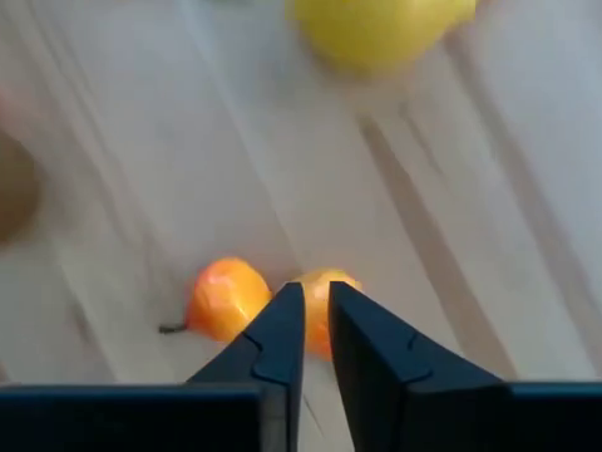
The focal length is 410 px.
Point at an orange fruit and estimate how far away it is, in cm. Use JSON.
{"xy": [231, 295], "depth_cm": 14.3}
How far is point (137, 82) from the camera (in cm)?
16.5
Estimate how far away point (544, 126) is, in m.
0.158
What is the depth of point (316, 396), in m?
0.166
